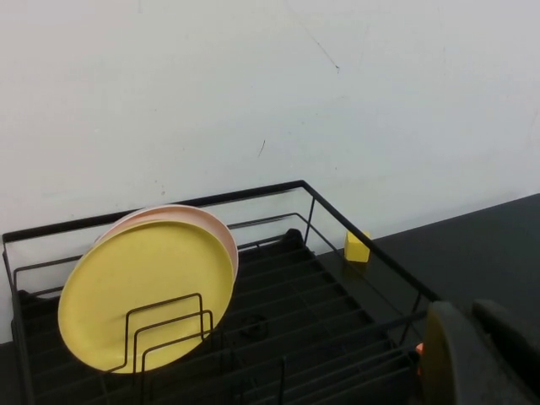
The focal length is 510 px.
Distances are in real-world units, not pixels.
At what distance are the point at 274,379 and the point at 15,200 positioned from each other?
35.6 cm

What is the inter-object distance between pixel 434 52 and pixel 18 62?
0.53 meters

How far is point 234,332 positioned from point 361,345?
163mm

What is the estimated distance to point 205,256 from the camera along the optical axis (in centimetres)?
57.3

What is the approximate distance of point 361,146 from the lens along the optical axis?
0.76m

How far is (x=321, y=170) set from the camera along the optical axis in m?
0.75

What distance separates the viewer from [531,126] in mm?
901

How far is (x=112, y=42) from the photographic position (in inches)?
20.90

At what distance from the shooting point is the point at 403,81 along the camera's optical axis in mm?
723

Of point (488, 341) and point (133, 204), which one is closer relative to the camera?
point (488, 341)

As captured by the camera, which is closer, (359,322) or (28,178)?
(28,178)

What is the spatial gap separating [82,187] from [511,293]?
2.134 ft

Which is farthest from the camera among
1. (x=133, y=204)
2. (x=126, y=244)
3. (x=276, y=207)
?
(x=276, y=207)

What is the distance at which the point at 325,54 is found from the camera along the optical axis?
0.65 meters

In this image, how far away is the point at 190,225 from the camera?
53.4cm

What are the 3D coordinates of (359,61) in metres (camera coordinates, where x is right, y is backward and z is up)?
(0.122, -0.674, 0.195)

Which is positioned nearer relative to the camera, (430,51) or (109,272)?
(109,272)

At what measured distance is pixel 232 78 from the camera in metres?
0.61

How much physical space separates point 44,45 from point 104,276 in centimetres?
23.5

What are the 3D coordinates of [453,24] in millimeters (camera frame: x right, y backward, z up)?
(257, -709, 256)

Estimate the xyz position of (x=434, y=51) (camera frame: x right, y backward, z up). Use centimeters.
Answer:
(23.5, -71.9, 22.2)

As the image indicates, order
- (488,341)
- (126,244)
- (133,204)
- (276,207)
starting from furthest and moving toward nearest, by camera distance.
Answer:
(276,207) → (133,204) → (126,244) → (488,341)

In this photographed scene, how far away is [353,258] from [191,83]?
37.9 centimetres
